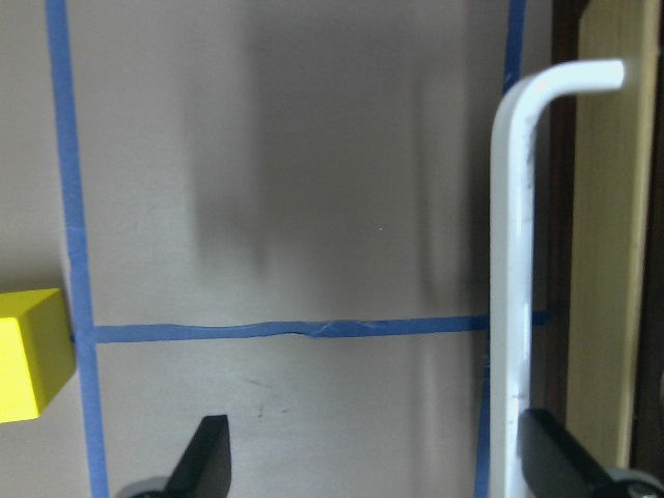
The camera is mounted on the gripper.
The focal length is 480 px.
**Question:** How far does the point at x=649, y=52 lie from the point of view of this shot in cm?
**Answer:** 16.2 centimeters.

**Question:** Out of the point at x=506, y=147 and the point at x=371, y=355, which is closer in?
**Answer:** The point at x=506, y=147.

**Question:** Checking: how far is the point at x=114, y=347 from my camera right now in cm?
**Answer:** 27.3 centimeters.

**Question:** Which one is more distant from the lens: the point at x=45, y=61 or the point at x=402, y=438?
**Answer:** The point at x=402, y=438.

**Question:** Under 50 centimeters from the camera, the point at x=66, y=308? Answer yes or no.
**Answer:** Yes.

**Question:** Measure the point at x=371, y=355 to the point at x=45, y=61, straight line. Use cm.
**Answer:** 23.9 centimeters.

